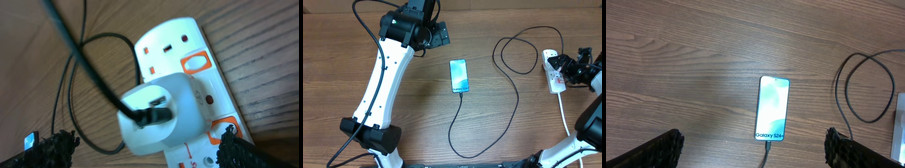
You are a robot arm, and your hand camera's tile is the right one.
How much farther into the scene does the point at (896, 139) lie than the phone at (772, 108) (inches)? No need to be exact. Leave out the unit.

3

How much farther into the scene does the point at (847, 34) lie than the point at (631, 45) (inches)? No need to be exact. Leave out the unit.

4

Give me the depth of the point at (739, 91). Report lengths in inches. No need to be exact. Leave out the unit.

15

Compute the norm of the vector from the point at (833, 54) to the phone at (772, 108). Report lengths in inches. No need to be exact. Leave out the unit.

9

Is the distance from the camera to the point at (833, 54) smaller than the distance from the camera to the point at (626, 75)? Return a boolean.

False

